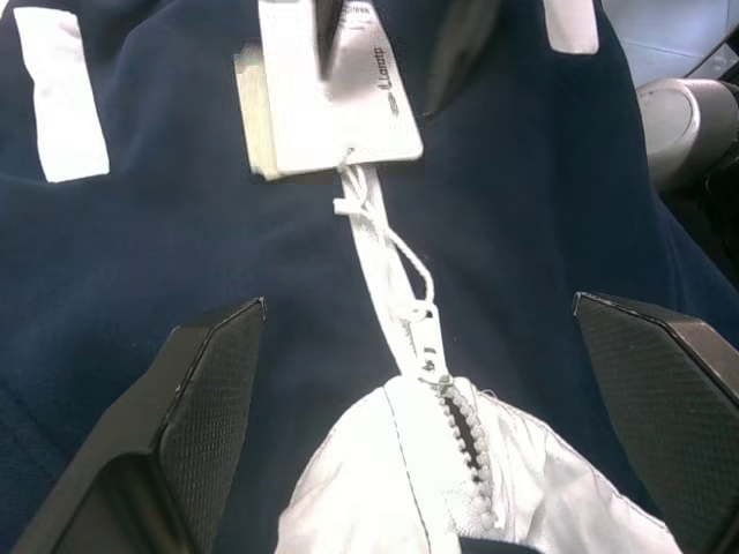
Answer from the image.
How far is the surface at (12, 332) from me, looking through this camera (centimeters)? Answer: about 11.6 cm
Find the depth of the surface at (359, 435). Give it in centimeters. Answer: about 11.8 cm
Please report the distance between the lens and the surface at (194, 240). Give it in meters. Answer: about 0.141 m
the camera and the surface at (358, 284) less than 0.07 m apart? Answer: no
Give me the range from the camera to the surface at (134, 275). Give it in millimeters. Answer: about 129 mm
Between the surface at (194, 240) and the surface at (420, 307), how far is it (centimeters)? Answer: about 7.3 cm
